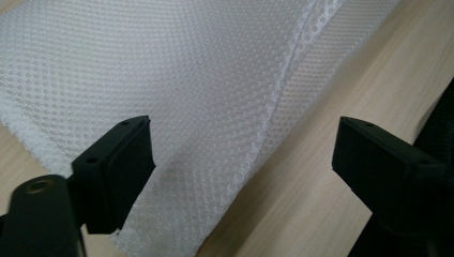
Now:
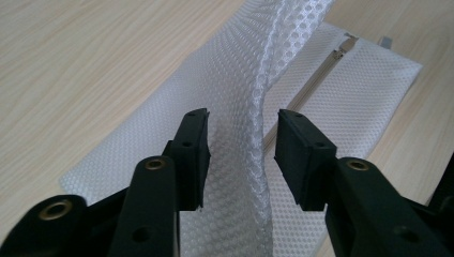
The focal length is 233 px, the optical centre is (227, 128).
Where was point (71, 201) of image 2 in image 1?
on the gripper
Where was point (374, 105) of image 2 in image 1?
[374, 0]
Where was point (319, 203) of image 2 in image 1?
on the gripper
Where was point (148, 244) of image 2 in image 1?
on the gripper
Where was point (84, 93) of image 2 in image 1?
out of view
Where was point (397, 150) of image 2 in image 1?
[399, 52]
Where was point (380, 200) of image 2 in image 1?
on the gripper
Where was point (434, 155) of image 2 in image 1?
[443, 58]
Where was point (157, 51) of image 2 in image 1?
out of view
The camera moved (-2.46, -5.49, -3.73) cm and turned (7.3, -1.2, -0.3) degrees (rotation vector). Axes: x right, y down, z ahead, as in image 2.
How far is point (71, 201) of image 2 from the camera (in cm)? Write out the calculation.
Same point in image 1: it moves with the camera, so can't triangulate
Depth by eye ≈ 5.7 cm
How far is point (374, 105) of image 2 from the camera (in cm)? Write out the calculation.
Same point in image 1: (374, 0)
Lens distortion: small
Without the rotation = (374, 0) rotated by (-7.3, 1.2, 0.3) degrees = (373, 36)
Disparity in y = 36 - 105 = -69 px
Pixels from centre = 36 - 128 = -92 px
Depth = (focal length * move down - pixels from centre * move ahead) / disparity = (233 * (-5.49) - (-92) * (-3.73)) / (-69) = (-1279.17 - 343.16) / (-69) = -1622.33 / (-69) = 23.5 cm
